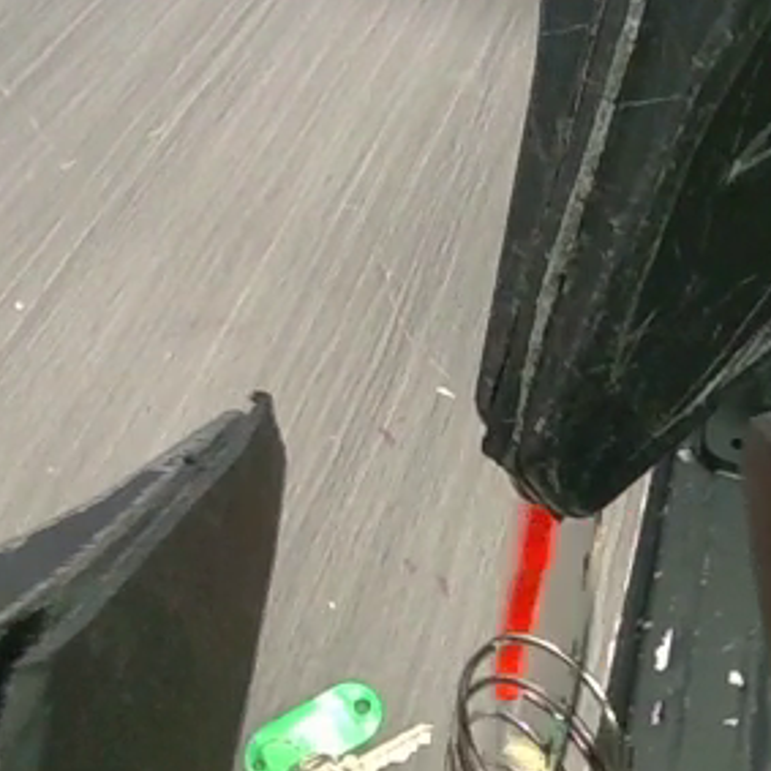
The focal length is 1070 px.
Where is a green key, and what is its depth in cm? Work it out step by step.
Position in the image: (336, 723)
Edges: (247, 767), (381, 700)
Apparent size = sqrt((381 - 247)^2 + (767 - 700)^2) = 150 px
Actual size: about 4.9 cm
Distance from the camera = focal length * actual size / apparent size = 1070 * 4.9 / 150 = 35.0 cm
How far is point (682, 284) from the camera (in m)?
0.10
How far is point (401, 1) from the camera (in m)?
0.67
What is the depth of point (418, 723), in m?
0.37
